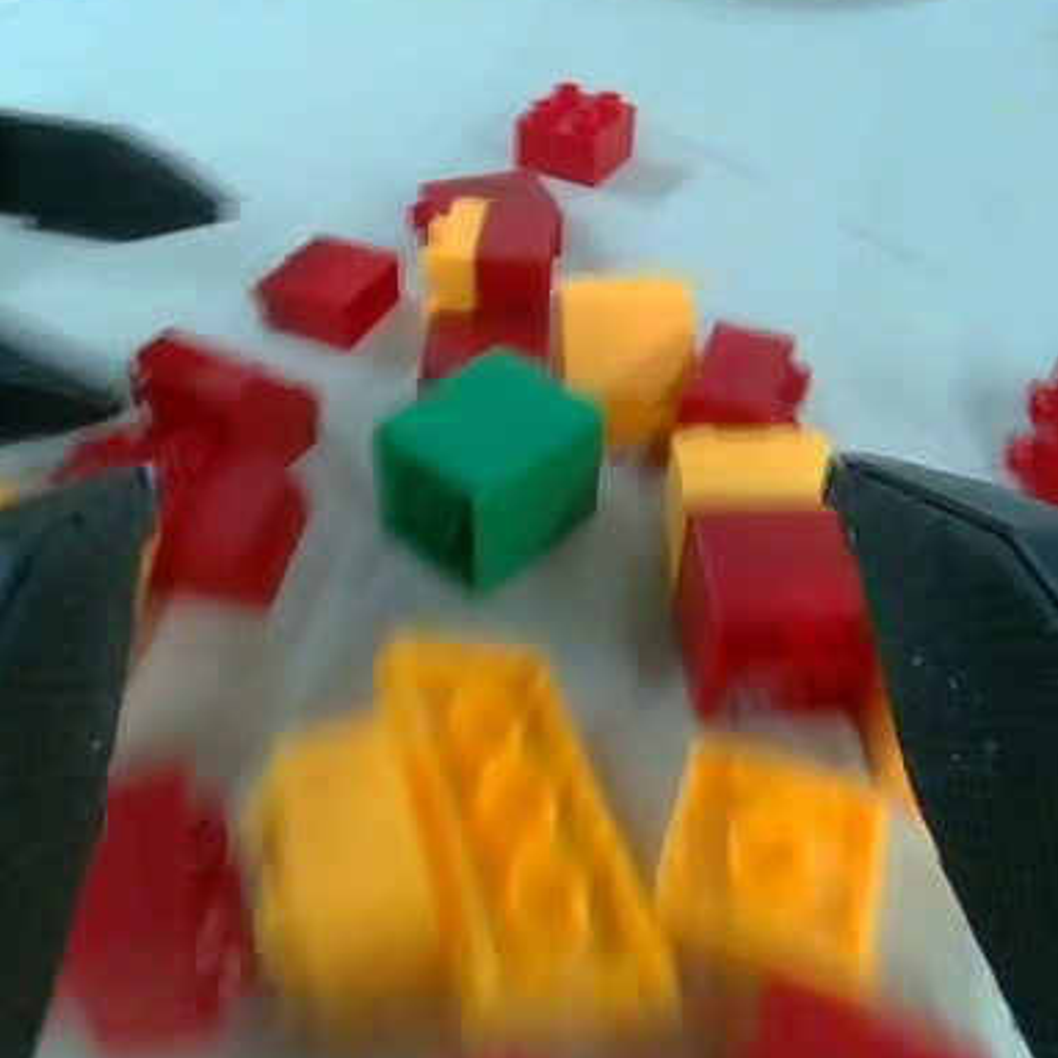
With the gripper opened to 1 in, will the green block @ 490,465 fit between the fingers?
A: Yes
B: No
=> B
